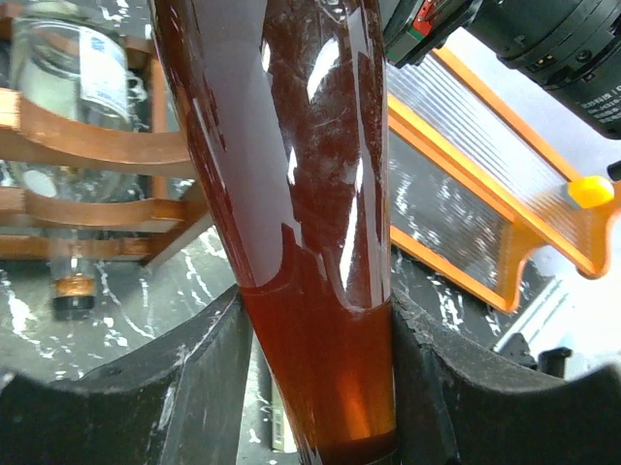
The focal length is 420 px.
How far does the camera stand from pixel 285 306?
0.112 meters

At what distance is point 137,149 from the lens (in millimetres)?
192

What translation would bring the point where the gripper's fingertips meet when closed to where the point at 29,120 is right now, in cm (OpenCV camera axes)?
(-10.7, -6.1, 0.9)

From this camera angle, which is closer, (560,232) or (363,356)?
(363,356)

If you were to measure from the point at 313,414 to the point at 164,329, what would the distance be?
0.327 meters

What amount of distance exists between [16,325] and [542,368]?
2.020ft

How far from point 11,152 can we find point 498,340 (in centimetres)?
68.8

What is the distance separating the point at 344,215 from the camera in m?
0.105

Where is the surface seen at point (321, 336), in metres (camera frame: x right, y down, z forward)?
(0.003, 0.028, 0.112)

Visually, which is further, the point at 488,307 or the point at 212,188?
the point at 488,307

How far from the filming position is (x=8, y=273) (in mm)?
356

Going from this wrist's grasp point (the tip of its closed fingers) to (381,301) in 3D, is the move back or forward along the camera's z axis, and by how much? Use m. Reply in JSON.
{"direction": "back", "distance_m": 0.033}

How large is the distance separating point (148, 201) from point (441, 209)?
1.621ft

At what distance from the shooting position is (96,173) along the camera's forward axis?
15.73 inches

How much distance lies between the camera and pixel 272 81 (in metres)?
0.095

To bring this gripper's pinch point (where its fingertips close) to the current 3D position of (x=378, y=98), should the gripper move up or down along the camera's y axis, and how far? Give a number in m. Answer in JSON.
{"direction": "up", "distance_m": 0.053}

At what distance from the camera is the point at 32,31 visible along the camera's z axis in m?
0.348

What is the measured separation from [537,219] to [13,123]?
1.779ft

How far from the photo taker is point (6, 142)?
166 mm

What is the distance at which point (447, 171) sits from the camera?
0.680 meters

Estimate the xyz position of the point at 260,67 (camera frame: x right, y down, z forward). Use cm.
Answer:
(-1.1, -3.7, 9.5)

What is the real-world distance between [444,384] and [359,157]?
0.057 metres

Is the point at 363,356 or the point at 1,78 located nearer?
the point at 363,356

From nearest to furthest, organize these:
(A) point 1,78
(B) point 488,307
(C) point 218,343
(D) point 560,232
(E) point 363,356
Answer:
(C) point 218,343 < (E) point 363,356 < (A) point 1,78 < (D) point 560,232 < (B) point 488,307

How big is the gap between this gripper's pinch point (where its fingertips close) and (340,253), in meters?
0.045

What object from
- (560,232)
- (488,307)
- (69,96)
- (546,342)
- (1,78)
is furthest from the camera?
(546,342)

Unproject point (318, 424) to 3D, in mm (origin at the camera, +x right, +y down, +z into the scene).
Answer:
(2, 55, 120)
